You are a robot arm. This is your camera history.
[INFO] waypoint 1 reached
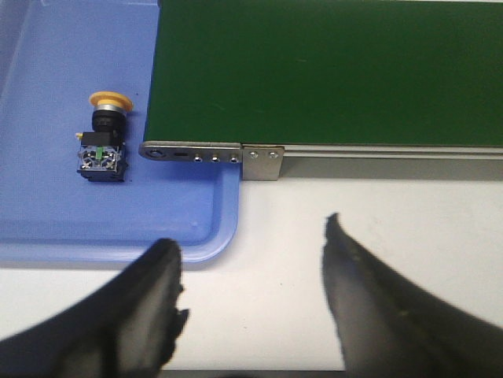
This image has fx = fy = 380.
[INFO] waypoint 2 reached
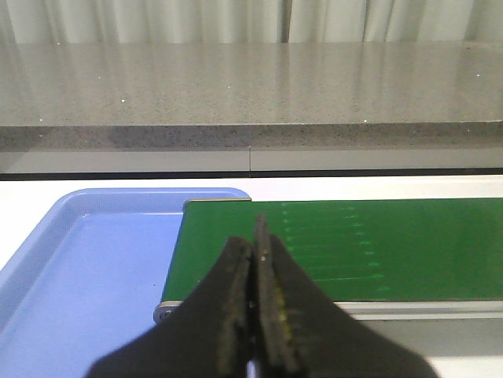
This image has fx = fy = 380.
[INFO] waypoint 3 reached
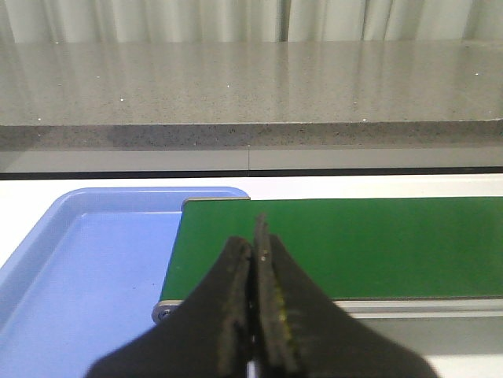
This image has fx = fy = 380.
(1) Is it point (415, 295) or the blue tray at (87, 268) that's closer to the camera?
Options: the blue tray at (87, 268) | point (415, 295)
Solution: point (415, 295)
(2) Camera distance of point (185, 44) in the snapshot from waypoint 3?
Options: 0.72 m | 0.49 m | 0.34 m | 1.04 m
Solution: 1.04 m
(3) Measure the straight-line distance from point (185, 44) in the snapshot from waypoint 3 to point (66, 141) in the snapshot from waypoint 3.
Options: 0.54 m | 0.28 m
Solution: 0.54 m
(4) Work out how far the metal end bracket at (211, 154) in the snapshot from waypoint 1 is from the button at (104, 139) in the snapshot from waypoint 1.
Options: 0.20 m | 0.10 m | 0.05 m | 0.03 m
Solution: 0.10 m
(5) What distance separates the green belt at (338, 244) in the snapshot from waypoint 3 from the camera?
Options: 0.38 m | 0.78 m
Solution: 0.38 m
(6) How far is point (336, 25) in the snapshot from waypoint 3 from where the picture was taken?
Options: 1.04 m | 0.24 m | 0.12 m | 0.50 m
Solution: 1.04 m
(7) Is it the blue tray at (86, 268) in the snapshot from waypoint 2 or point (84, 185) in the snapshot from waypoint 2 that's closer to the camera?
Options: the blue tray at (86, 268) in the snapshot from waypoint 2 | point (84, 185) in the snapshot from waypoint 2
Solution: the blue tray at (86, 268) in the snapshot from waypoint 2
